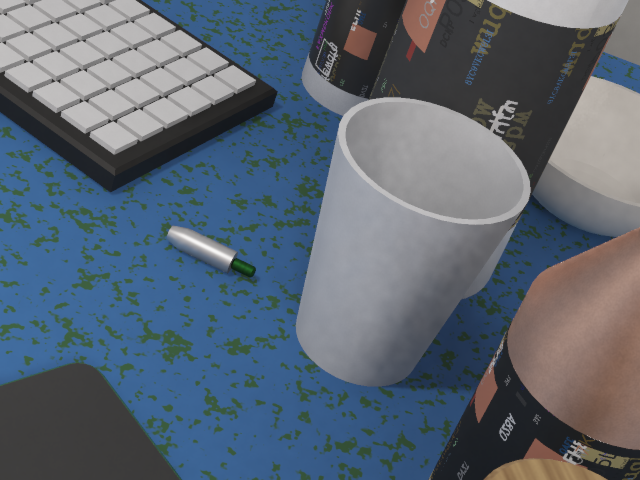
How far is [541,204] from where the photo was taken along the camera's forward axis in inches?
27.64

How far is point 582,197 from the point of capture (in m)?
0.659

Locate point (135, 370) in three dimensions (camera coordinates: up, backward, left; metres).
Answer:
(-0.053, -0.531, 0.075)

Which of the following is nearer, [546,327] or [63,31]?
[546,327]

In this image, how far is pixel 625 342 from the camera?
401mm

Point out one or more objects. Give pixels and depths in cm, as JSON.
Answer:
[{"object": "plug", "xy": [208, 251], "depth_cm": 58.7}, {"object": "bowl", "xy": [598, 162], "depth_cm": 75.1}]

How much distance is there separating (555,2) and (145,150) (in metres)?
0.211

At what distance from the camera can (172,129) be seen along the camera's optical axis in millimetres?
642

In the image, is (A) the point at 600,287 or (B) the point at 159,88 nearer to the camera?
(A) the point at 600,287

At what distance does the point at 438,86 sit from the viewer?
555mm

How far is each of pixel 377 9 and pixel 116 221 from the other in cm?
18.6

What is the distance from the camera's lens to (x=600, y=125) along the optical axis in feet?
2.474

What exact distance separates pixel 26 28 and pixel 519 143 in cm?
26.7

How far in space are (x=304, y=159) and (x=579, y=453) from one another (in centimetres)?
29.9

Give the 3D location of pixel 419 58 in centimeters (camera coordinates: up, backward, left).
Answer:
(7.8, -55.8, -4.3)

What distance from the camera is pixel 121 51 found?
67.9 centimetres

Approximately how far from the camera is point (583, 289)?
41.1cm
